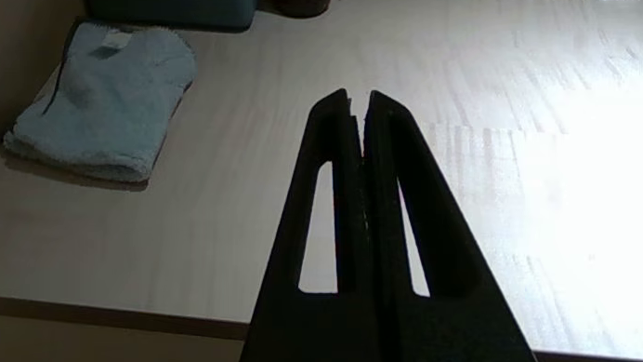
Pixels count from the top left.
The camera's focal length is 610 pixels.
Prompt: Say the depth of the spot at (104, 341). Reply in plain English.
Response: The camera is 38.2 centimetres from the spot at (104, 341).

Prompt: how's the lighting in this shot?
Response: dim, with bright glare on the right

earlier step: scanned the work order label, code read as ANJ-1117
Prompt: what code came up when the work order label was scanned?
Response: ANJ-1117

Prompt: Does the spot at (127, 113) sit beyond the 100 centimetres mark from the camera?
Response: no

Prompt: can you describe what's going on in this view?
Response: a black two-fingered gripper points out over a pale, wood-grained tabletop with its fingers close together. a folded cloth lies off to the left, and a couple of dark objects are cut off at the top edge. the gripper doesn't seem to be holding anything.

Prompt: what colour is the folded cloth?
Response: it's a light blue-grey.

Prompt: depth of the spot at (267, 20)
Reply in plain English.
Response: 60.2 centimetres or so.

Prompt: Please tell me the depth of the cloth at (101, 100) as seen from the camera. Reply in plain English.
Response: The cloth at (101, 100) sits about 45.5 centimetres away.

